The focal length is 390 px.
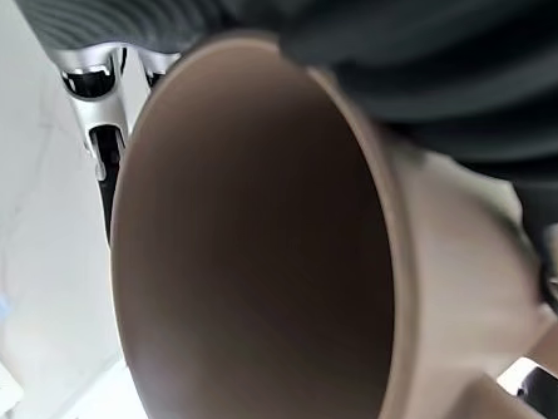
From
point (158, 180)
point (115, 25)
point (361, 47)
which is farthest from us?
point (158, 180)

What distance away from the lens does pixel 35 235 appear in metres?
0.575

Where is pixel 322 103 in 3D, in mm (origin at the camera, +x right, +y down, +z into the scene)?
(11, -28, 111)

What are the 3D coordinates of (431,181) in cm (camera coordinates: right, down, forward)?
(2.4, -0.4, 6.6)

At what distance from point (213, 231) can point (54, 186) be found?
0.576 metres

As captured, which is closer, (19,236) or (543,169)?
(543,169)

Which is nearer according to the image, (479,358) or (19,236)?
(479,358)

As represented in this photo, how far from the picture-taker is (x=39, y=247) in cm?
57.9

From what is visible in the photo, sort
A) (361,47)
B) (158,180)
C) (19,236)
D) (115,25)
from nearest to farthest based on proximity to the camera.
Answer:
(361,47)
(115,25)
(158,180)
(19,236)

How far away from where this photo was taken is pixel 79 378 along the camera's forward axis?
62.1 centimetres

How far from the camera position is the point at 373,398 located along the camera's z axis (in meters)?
0.107

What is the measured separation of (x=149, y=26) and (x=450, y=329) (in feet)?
0.278

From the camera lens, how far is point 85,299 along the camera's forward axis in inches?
24.79

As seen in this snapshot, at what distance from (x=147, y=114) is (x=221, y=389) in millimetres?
79

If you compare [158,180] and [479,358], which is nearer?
[479,358]

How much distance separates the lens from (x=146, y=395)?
0.338 feet

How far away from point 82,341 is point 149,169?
0.639m

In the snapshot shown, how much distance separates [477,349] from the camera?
0.253ft

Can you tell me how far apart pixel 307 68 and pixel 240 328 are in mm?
86

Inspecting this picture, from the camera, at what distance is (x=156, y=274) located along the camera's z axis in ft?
0.386

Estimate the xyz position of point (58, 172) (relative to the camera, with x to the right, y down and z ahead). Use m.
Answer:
(-0.346, -0.058, 0.600)

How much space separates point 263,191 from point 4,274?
58.7 cm

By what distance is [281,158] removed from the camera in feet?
0.406
